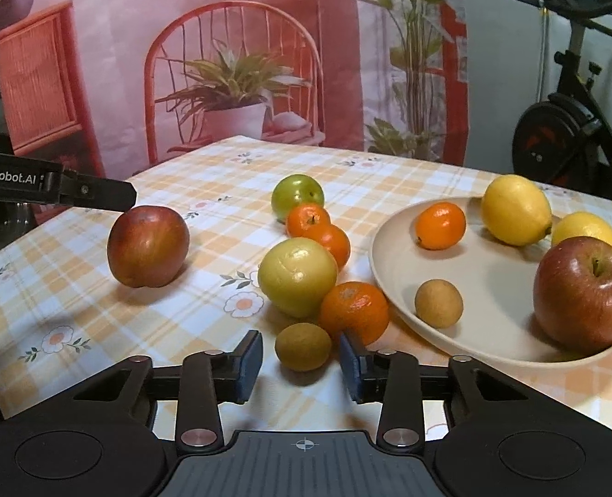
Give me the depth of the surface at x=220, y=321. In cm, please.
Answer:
21.0 centimetres
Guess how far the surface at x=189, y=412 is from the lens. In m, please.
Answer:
0.064 metres
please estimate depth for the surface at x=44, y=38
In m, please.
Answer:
0.446 metres
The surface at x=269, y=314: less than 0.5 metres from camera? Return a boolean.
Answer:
True
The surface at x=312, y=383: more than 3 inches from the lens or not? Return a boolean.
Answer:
True
